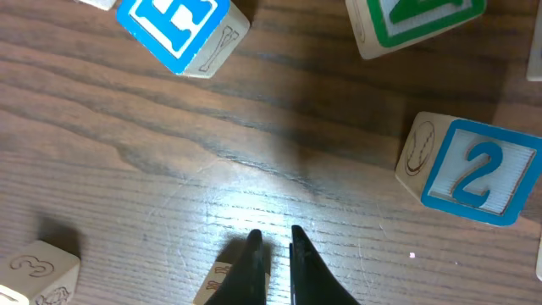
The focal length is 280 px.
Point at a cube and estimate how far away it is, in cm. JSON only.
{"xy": [394, 24], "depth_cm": 7.9}
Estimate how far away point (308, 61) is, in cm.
11.4
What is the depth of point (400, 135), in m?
0.114
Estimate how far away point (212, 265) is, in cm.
14.2
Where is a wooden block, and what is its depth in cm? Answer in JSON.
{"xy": [469, 165], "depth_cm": 8.4}
